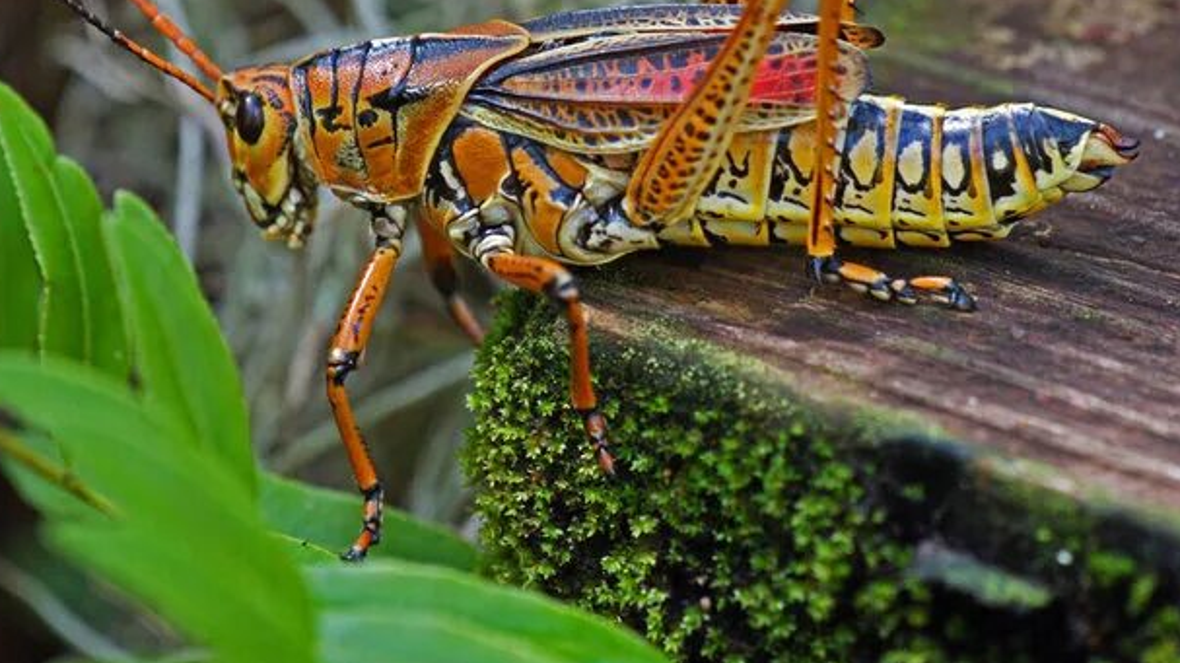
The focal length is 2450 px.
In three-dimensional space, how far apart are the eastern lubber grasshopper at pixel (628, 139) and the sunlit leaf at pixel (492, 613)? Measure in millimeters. 61 millimeters
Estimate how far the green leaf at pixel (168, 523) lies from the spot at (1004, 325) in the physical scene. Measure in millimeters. 68 millimeters
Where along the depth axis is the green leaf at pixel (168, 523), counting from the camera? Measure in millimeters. 133 millimeters
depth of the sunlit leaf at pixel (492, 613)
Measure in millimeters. 149 millimeters
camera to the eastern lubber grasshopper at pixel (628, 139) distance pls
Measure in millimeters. 199 millimeters
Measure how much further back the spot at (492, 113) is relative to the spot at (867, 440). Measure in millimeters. 49 millimeters
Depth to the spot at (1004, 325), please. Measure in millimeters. 172 millimeters
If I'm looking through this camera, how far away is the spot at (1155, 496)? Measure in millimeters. 149 millimeters
